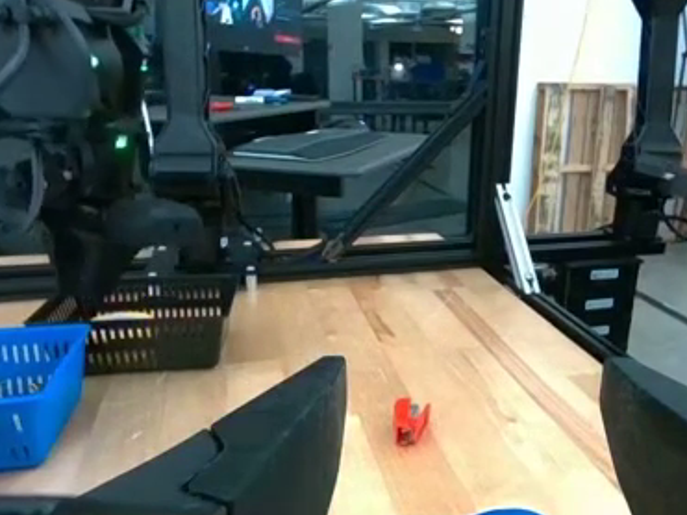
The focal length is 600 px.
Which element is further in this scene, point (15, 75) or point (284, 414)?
point (15, 75)

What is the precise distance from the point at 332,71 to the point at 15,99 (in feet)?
10.810

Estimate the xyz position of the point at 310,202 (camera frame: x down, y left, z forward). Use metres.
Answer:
(-0.113, 0.066, 1.276)

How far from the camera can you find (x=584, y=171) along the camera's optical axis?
3.489 metres

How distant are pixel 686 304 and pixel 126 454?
312.8cm

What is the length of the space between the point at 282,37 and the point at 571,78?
2286mm

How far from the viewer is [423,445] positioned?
0.417 m

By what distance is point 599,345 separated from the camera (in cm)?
55.4

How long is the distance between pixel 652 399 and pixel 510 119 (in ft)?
2.317

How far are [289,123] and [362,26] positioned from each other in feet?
7.230

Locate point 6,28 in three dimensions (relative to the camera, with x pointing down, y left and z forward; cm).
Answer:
(-14.4, 21.1, 41.0)

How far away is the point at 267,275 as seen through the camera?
748 mm

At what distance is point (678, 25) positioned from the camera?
711 mm

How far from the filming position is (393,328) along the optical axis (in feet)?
2.002

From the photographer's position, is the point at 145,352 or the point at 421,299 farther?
the point at 421,299

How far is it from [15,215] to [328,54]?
3.299 m

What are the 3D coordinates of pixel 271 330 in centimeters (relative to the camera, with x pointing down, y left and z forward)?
(7.4, 7.0, 61.1)

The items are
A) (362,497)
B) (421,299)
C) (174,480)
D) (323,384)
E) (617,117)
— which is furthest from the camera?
(617,117)

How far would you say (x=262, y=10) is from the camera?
5.223 feet

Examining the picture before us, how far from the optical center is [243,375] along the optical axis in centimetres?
52.2

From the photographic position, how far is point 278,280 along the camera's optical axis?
751 mm

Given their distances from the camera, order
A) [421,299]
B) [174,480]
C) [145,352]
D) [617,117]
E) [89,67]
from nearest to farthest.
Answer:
[174,480] < [89,67] < [145,352] < [421,299] < [617,117]

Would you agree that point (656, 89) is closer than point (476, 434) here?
No
